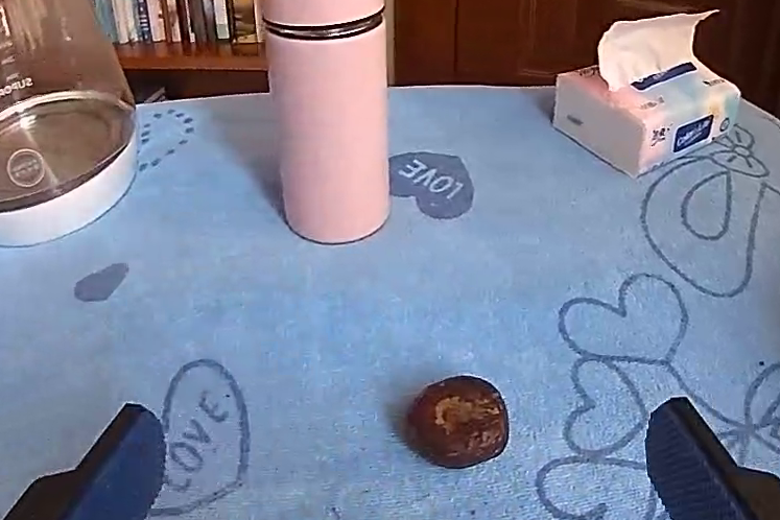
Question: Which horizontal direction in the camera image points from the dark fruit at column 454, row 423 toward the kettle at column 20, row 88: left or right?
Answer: left

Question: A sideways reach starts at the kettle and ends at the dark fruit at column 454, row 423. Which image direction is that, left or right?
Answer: right

